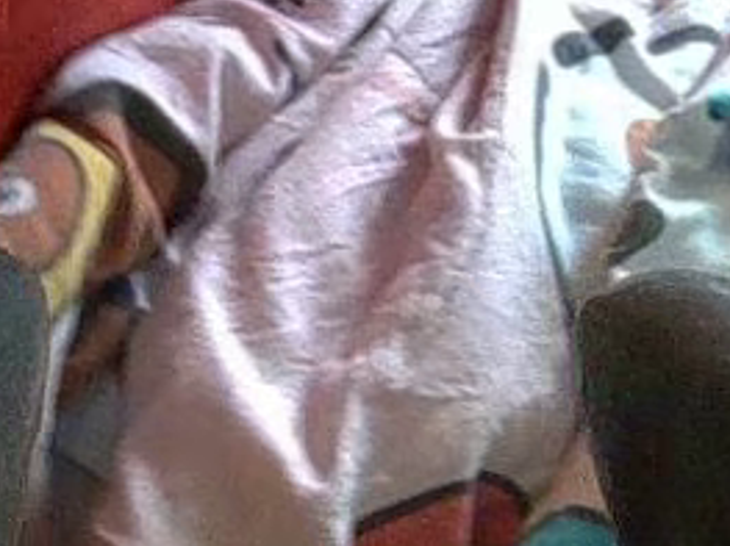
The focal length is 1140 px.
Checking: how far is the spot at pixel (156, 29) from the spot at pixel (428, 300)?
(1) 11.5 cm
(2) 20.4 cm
1
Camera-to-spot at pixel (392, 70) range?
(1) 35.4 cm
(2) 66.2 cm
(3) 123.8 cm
1
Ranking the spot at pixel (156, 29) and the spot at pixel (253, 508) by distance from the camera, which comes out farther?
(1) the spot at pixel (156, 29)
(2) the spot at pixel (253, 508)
1
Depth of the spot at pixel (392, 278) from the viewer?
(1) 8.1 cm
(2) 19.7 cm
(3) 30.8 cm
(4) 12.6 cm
3
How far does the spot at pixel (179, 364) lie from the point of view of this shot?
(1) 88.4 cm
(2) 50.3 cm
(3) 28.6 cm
3
